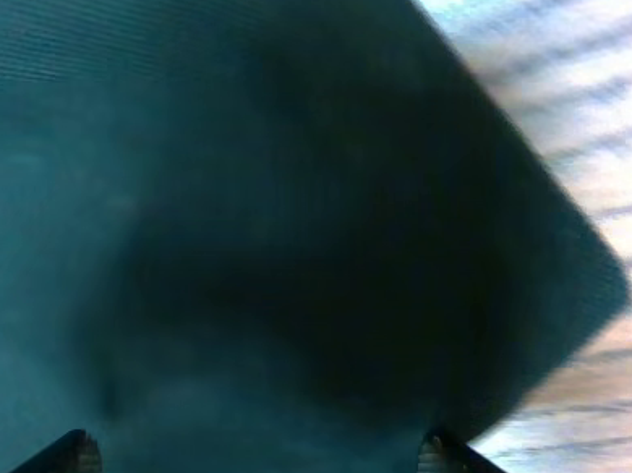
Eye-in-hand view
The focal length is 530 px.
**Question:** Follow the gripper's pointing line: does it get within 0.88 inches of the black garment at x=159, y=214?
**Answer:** no

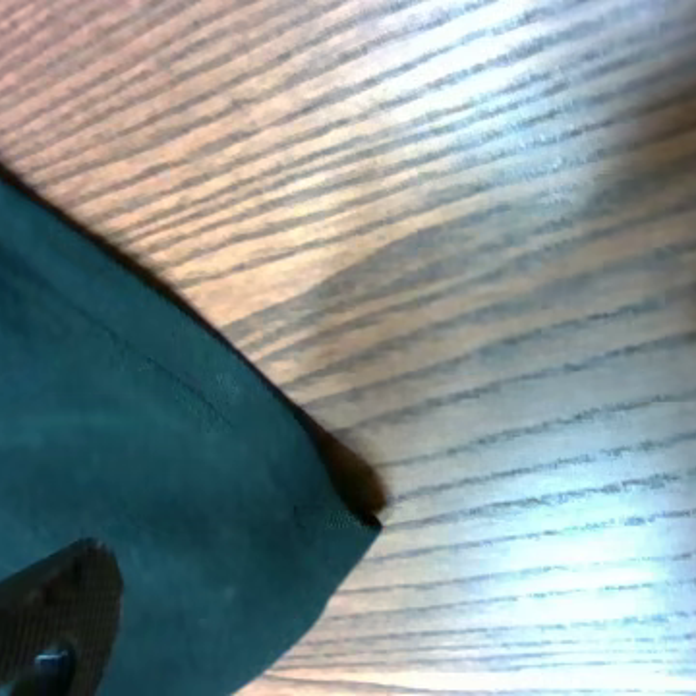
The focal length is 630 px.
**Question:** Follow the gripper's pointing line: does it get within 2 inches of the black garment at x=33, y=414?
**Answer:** no

